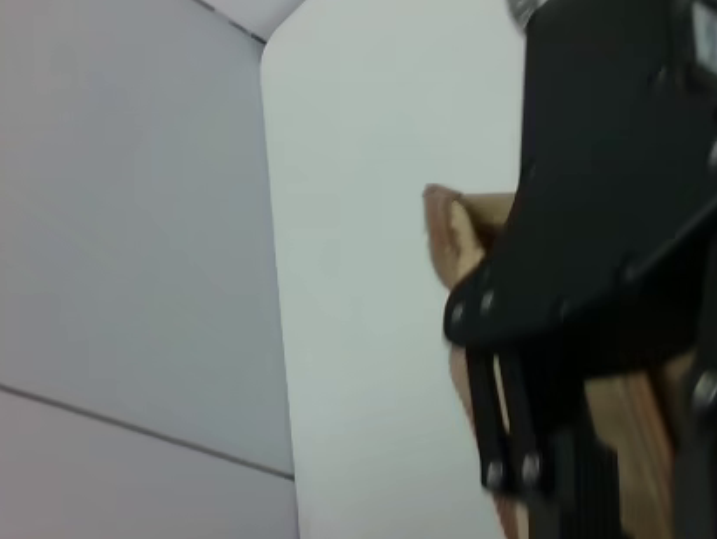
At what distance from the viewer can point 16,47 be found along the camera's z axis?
0.65 metres

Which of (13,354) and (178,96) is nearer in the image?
(13,354)

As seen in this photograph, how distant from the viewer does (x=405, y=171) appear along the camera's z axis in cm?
66.6

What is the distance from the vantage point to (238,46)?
840 millimetres

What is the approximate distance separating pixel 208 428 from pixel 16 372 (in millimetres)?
123

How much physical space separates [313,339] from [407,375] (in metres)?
0.10

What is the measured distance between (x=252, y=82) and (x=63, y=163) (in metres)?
0.23

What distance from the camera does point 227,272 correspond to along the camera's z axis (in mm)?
691

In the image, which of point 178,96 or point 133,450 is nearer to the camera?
point 133,450

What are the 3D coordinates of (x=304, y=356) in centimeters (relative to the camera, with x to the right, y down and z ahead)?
(-3.4, 5.6, 67.3)

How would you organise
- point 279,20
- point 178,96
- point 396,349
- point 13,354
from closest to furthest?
point 13,354 → point 396,349 → point 178,96 → point 279,20

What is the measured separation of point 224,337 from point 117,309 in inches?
3.12

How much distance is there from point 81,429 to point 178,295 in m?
0.13

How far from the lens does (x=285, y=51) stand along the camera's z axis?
2.717 ft

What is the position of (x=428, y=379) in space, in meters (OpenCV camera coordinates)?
(0.038, 0.061, 0.587)

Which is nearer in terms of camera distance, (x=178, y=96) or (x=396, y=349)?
(x=396, y=349)

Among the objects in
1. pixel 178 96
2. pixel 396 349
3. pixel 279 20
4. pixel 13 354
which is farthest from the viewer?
pixel 279 20

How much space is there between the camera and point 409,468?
0.57m

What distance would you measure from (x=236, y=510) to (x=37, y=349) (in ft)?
0.47

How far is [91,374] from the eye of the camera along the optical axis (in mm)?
567

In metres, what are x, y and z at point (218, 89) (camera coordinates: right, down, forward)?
(-0.104, -0.134, 0.789)

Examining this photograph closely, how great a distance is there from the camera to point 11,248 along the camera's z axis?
56.8 centimetres

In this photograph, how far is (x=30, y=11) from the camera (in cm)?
67.6
